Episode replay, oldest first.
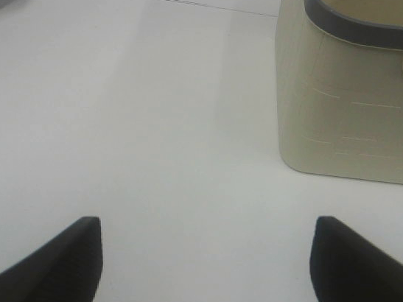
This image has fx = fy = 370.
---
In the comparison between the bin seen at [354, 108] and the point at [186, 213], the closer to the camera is the bin seen at [354, 108].
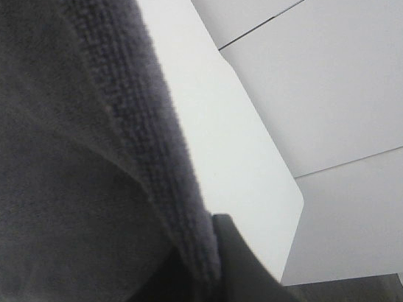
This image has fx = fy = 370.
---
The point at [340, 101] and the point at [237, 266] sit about 61.5 cm from each other.
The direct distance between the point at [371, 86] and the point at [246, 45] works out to 22.2 cm.
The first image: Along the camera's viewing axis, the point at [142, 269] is 36.4 cm out.
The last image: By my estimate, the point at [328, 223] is 82.1 cm from the camera.
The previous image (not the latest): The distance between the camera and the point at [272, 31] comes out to 64.4 cm.
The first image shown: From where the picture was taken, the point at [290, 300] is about 34.9 cm away.
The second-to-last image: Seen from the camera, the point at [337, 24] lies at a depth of 28.7 cm.
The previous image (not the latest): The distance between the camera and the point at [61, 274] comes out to 9.0 cm.
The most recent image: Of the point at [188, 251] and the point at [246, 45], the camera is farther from the point at [246, 45].
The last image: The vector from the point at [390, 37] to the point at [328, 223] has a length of 42.6 cm.
